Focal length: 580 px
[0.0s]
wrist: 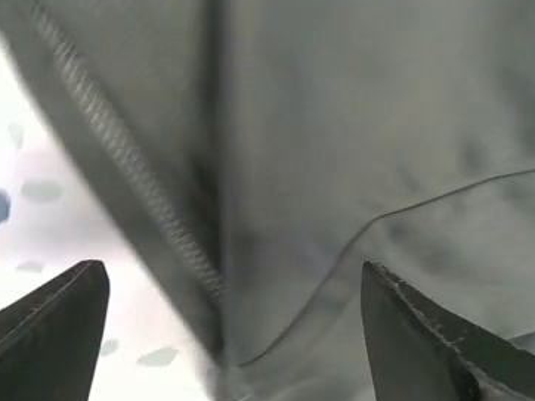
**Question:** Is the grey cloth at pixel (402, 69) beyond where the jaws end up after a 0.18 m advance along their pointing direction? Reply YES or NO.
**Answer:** NO

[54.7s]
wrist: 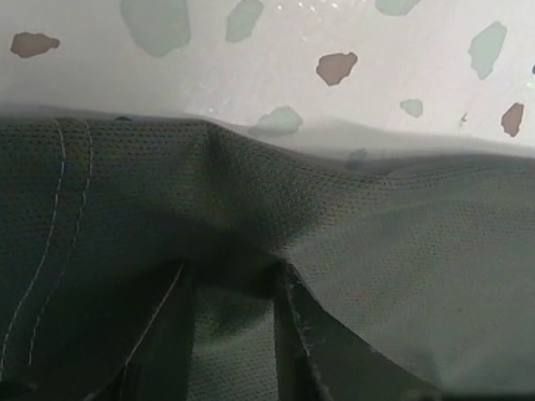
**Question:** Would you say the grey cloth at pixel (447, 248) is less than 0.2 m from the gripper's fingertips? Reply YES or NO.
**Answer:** YES

